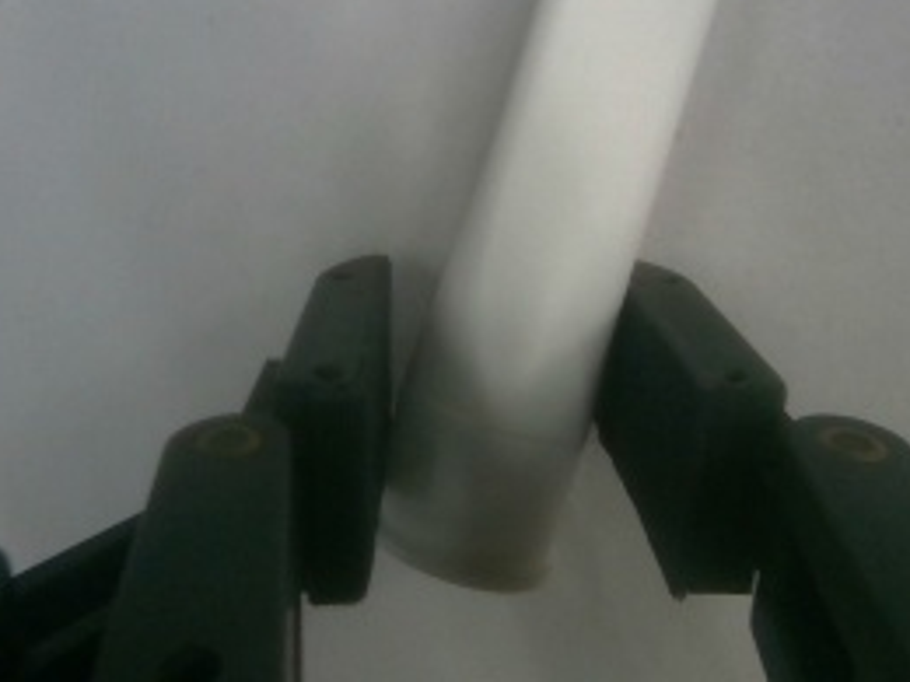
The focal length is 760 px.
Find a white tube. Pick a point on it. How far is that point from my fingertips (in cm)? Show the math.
Where the fingertips would meet: at (489, 306), depth ≈ 11.2 cm
White tube: at (505, 368), depth ≈ 8.0 cm
Forward = object depth - fingertip depth = 8.0 - 11.2 = -3.2 cm
Right of the fingertips ≈ -0.1 cm
Down from the fingertips ≈ 0.5 cm
Straight-line distance = √(forward² + right² + down²) = √((-3.2)² + (-0.1)² + 0.5²) = 3.2 cm
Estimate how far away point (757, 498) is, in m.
0.07
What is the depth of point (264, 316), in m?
0.11
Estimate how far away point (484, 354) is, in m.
0.08
